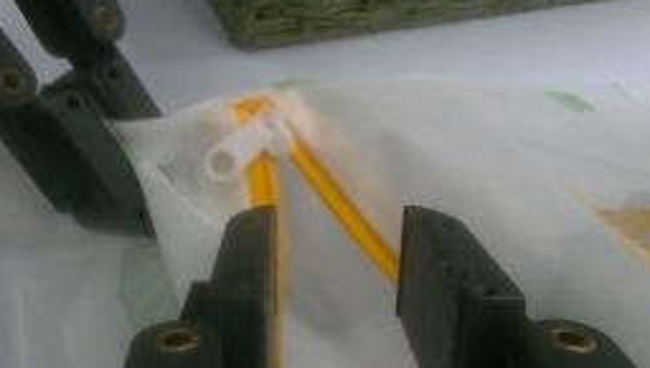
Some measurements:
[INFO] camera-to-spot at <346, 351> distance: 161 millimetres
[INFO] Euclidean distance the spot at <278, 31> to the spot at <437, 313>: 166 millimetres
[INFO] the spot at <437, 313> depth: 80 millimetres
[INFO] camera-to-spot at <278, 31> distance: 221 millimetres
